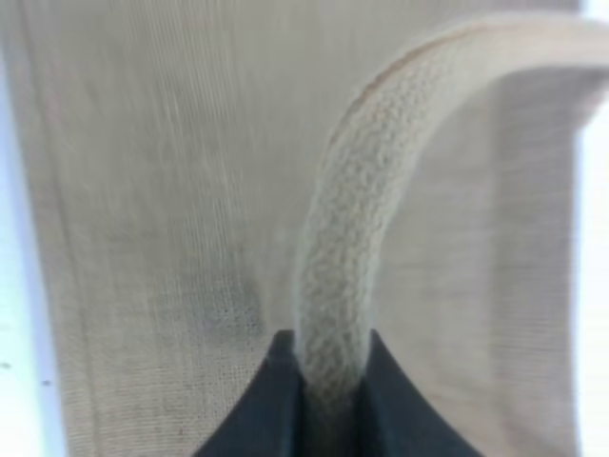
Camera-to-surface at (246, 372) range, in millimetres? 306 millimeters.
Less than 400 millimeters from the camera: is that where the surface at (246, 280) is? Yes.
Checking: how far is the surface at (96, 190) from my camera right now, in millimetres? 297 millimeters.
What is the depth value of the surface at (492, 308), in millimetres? 315 millimeters.
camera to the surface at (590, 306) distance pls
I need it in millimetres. 319 millimeters.
